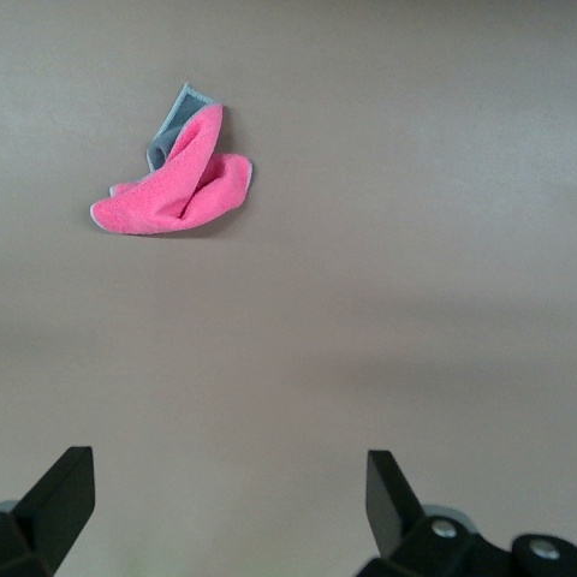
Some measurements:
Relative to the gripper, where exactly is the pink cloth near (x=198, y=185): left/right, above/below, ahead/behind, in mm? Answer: Left: 59 millimeters, up: 134 millimeters, forward: 373 millimeters
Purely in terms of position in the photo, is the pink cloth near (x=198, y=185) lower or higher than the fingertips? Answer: Higher
